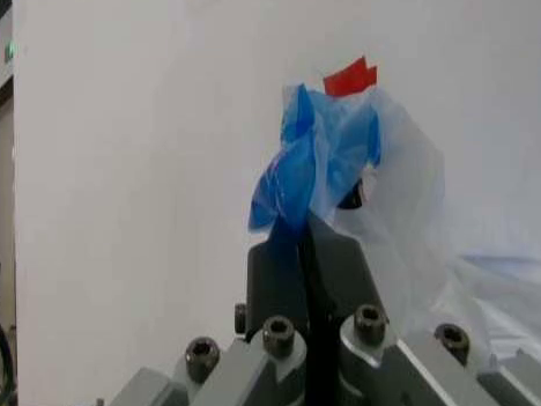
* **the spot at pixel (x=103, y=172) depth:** 65 centimeters.
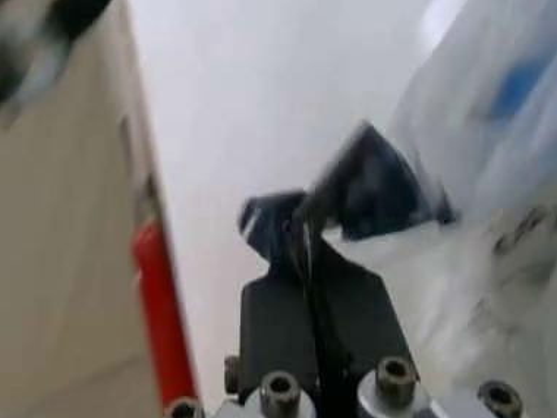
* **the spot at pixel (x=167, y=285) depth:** 93 centimeters.
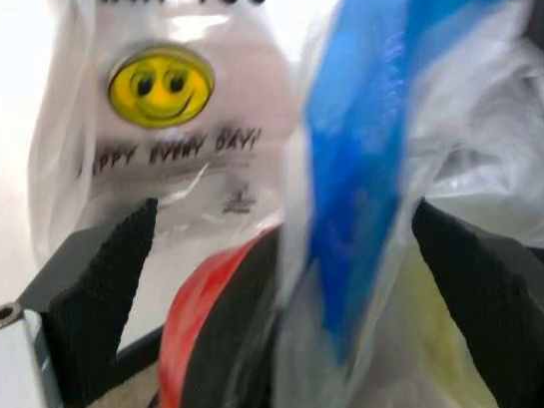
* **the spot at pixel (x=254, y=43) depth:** 35 centimeters.
